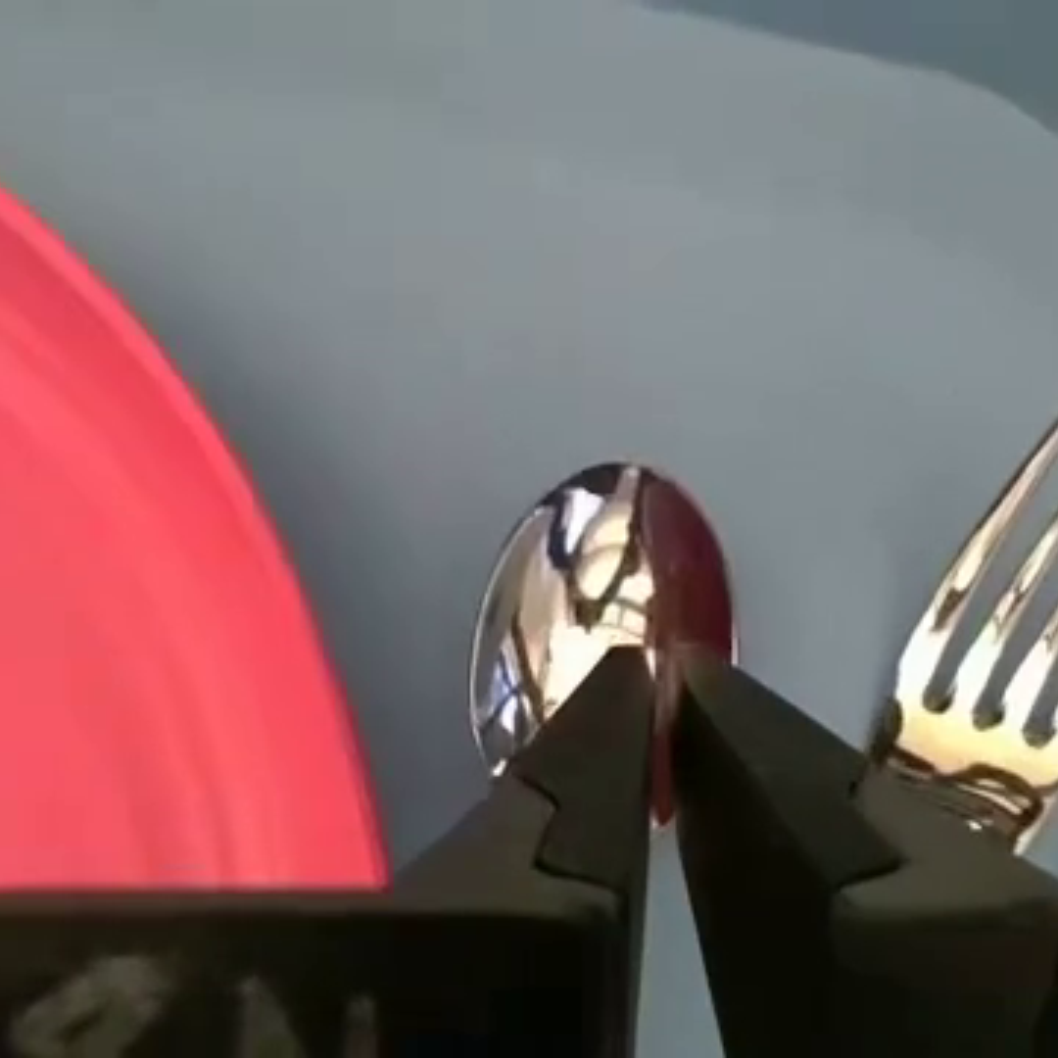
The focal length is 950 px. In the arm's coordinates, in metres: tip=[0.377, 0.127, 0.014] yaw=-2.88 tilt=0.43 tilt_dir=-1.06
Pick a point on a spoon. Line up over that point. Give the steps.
Spoon: pixel (583, 592)
Spot straight below the gripper: (674, 676)
Error right in the image ≈ -0.010 m
Error up in the image ≈ 0.011 m
Image right, in the arm's axes = (cos(yaw), sin(yaw)) = (cos(-2.88), sin(-2.88)) = (-0.966, -0.259)
Image up, in the arm's axes = (-sin(yaw), cos(yaw)) = (0.259, -0.966)
Move = error right × image right + error up × image up = -0.010 × (-0.966, -0.259) + 0.011 × (0.259, -0.966) = (0.013, -0.008) m
New position = tip + move = (0.377, 0.127) + (0.013, -0.008) = (0.390, 0.119) m
Length of the move = √(0.013² + (-0.008)²) = 0.015 m
Lined up before moving (within 0.02 m)? 0.015 < 0.02, so yes
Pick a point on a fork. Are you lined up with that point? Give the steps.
Fork: pixel (991, 745)
Spot straight below the gripper: (674, 676)
Error right in the image ≈ 0.040 m
Error up in the image ≈ -0.009 m
Image right, in the arm's axes = (cos(yaw), sin(yaw)) = (cos(-2.88), sin(-2.88)) = (-0.966, -0.259)
Image up, in the arm's axes = (-sin(yaw), cos(yaw)) = (0.259, -0.966)
Move = error right × image right + error up × image up = 0.040 × (-0.966, -0.259) + (-0.009) × (0.259, -0.966) = (-0.041, -0.002) m
New position = tip + move = (0.377, 0.127) + (-0.041, -0.002) = (0.336, 0.125) m
Length of the move = √((-0.041)² + (-0.002)²) = 0.041 m
Lined up (within 0.02 m)? 0.041 ≥ 0.02, so no
